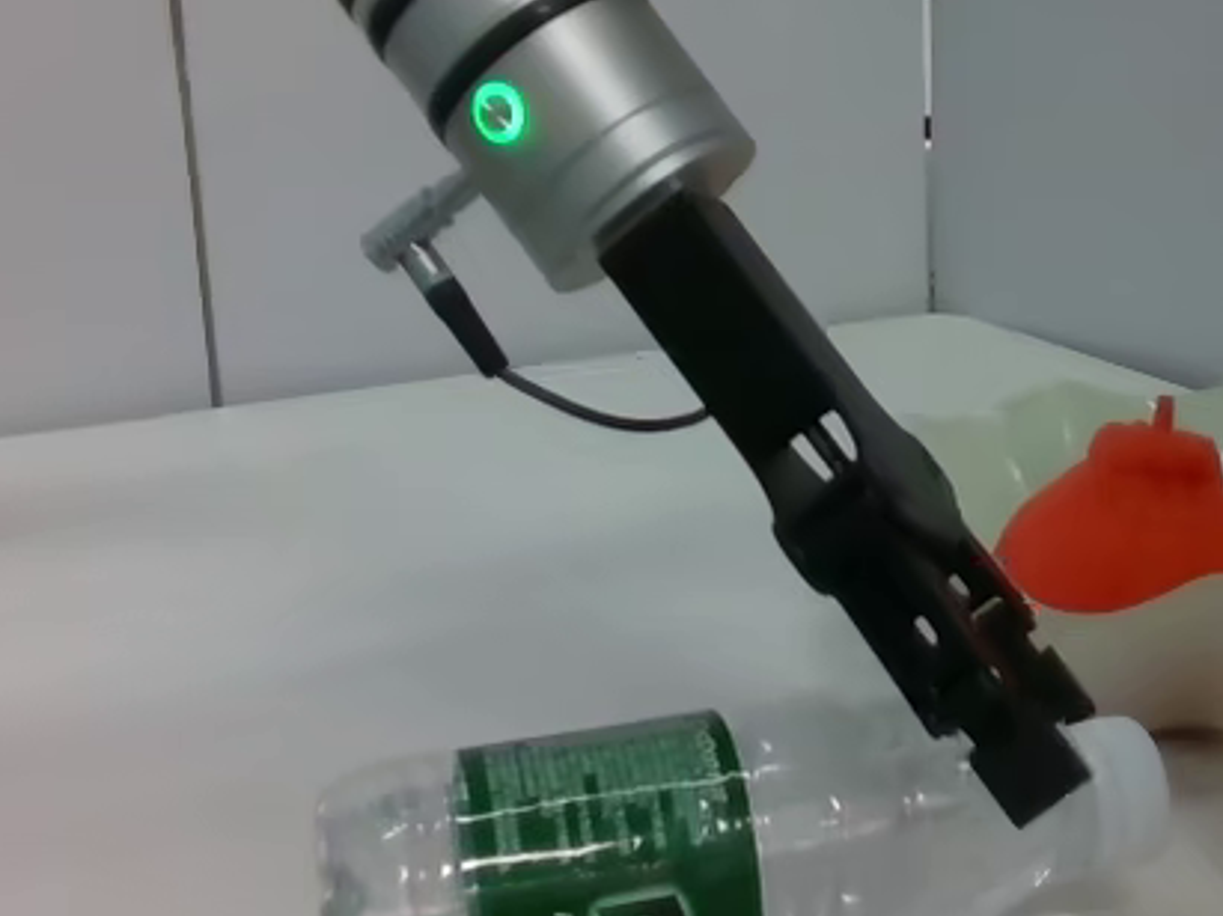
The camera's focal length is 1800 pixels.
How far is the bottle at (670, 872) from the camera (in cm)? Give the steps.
Actual size ≈ 17.6 cm
Endpoints: (325, 900), (1162, 834)
Apparent size = √((1162 - 325)² + (900 - 834)²) = 840 px
Distance = focal length · actual size / apparent size = 1800 · 17.6 / 840 = 37.7 cm
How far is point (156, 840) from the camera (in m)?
0.459
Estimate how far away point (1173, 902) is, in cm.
41.7
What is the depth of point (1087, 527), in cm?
50.3
